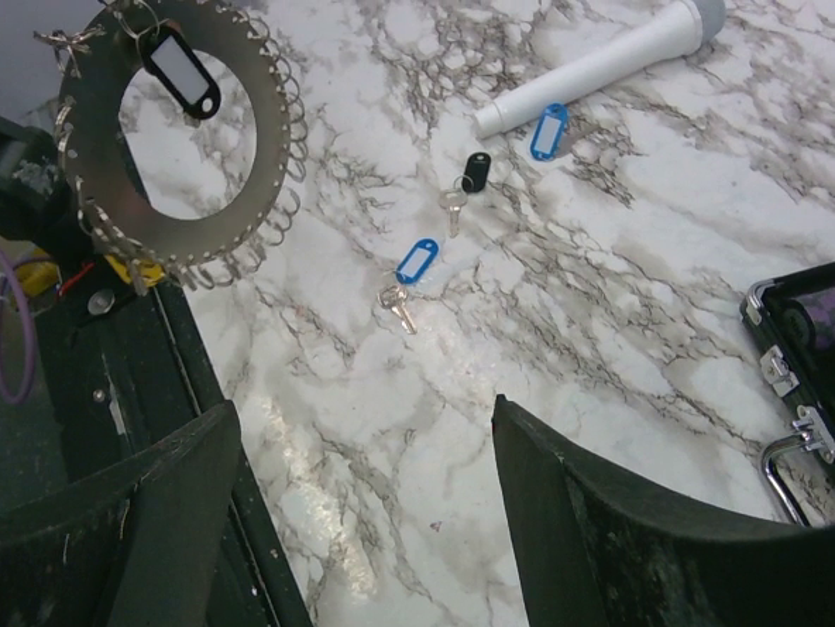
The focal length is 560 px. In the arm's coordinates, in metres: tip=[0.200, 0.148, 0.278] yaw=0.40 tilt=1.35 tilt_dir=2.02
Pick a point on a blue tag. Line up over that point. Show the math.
Blue tag: at (550, 127)
Where the gripper would land: (465, 541)
Gap right in the picture ≈ 0.104 m
Gap up in the picture ≈ 0.338 m
Picture right, in the arm's axes = (cos(yaw), sin(yaw)) = (cos(0.40), sin(0.40)) = (0.921, 0.389)
Picture up, in the arm's axes = (-sin(yaw), cos(yaw)) = (-0.389, 0.921)
Move = gap right * picture right + gap up * picture up = 0.104 * (0.921, 0.389) + 0.338 * (-0.389, 0.921) = (-0.036, 0.352) m
Goal = tip + move = (0.200, 0.148) + (-0.036, 0.352) = (0.164, 0.500) m
Length of the move = sqrt((-0.036)^2 + 0.352^2) = 0.354 m
Already lined up (within 0.02 m)? 0.354 >= 0.02, so no
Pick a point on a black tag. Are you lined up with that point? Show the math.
Black tag: at (476, 172)
Where the gripper would land: (465, 541)
Gap right in the picture ≈ 0.035 m
Gap up in the picture ≈ 0.316 m
Picture right, in the arm's axes = (cos(yaw), sin(yaw)) = (cos(0.40), sin(0.40)) = (0.921, 0.389)
Picture up, in the arm's axes = (-sin(yaw), cos(yaw)) = (-0.389, 0.921)
Move = gap right * picture right + gap up * picture up = 0.035 * (0.921, 0.389) + 0.316 * (-0.389, 0.921) = (-0.091, 0.305) m
Goal = tip + move = (0.200, 0.148) + (-0.091, 0.305) = (0.109, 0.453) m
Length of the move = sqrt((-0.091)^2 + 0.305^2) = 0.318 m
Lined up (within 0.02 m)? 0.318 >= 0.02, so no
